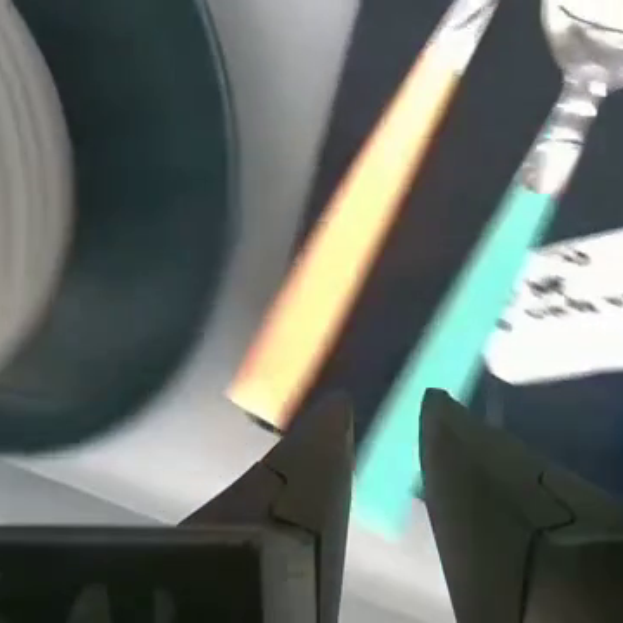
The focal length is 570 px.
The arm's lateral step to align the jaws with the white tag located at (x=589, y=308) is 2.3 in right.
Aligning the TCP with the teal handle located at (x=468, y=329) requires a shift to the right.
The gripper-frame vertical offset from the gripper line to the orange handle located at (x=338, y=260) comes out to 0.5 in up.
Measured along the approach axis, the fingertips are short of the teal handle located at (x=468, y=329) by 1.9 in.
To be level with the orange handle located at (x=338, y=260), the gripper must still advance 2.3 in.
